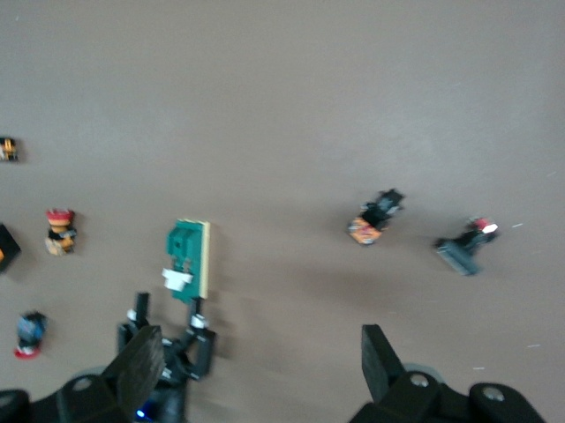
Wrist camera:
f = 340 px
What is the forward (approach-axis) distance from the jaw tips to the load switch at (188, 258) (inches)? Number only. 12.3
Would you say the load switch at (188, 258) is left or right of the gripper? left
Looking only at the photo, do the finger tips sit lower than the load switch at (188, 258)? yes
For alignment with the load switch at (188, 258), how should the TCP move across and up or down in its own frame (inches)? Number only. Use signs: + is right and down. [-4.8, 1.6]
